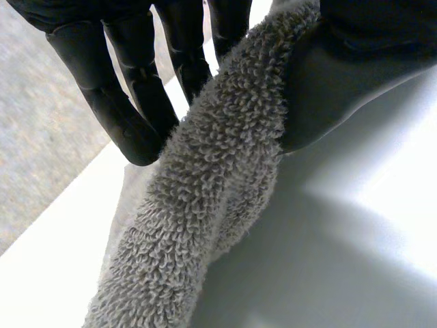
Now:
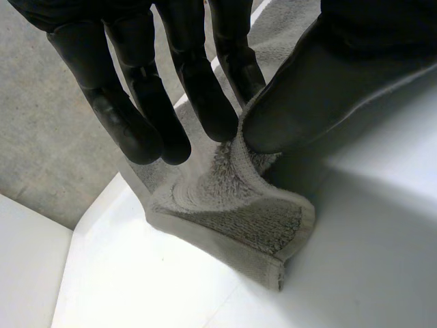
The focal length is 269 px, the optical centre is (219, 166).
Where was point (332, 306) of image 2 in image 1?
out of view
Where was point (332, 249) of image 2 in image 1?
out of view
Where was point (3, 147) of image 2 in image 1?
out of view
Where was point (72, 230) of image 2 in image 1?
out of view
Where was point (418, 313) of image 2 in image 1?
out of view
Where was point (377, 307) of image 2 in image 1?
out of view
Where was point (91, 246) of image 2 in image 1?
out of view
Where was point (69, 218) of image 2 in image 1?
out of view
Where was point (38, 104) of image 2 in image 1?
out of view
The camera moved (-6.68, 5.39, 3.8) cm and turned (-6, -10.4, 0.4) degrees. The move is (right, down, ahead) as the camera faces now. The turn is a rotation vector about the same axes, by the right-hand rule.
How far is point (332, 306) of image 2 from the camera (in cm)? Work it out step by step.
In image 1: out of view, so can't triangulate
Depth: about 12.2 cm
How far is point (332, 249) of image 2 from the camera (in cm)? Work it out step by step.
In image 1: out of view, so can't triangulate
Depth: about 13.7 cm
